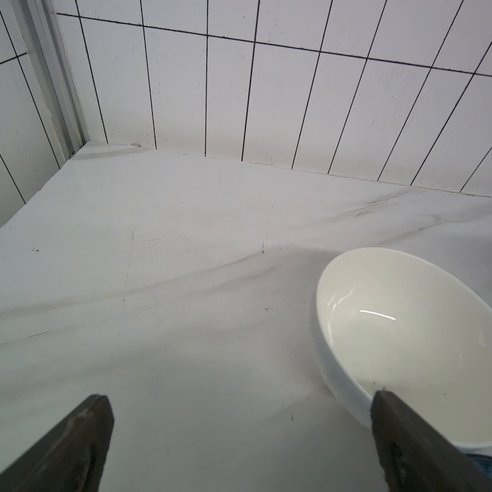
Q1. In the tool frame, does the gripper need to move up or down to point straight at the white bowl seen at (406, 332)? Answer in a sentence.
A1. You'd move down.

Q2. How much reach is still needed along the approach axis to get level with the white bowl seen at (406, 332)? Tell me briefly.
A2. Estimated 9.4 cm.

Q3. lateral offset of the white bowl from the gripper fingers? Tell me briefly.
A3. Close to 13.0 cm to the right.

